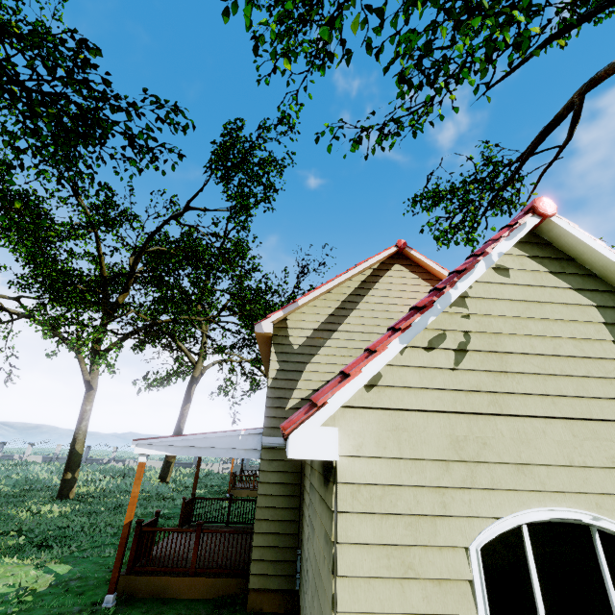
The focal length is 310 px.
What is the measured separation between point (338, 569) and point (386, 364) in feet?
6.71

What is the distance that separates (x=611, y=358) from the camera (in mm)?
3934

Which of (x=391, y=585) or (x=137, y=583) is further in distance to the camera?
(x=137, y=583)

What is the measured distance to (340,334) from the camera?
911 centimetres

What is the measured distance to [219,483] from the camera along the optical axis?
26516mm

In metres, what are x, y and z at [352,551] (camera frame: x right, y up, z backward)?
(0.42, -2.31, -2.91)

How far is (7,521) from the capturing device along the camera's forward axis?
11.3 metres

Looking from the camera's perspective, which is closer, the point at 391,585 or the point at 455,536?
the point at 391,585

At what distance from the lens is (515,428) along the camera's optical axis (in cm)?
349

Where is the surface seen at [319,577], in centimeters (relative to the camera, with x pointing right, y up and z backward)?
(14, -323, -368)

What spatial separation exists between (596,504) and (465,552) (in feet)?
5.04

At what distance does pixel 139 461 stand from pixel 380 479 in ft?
22.4

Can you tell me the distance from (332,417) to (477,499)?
1668mm

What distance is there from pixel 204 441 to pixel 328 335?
4303 mm

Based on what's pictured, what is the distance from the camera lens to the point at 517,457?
3.34 m

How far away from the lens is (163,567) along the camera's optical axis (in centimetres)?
713

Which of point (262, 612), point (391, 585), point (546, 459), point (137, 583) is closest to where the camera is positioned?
point (391, 585)

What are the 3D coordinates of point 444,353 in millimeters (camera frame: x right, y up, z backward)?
(1696, -565, -3809)

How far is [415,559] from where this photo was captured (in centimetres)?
291

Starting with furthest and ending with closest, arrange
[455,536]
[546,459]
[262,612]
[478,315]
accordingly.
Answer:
[262,612], [478,315], [546,459], [455,536]

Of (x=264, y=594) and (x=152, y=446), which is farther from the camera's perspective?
(x=152, y=446)

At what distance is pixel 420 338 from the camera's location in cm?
386

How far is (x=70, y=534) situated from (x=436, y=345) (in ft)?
47.4
